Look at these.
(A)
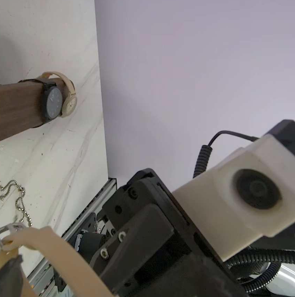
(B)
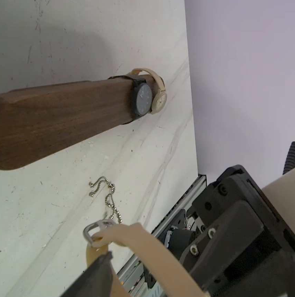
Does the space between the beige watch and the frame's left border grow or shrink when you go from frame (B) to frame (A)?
shrink
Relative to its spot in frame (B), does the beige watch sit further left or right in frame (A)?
left
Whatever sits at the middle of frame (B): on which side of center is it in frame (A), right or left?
left
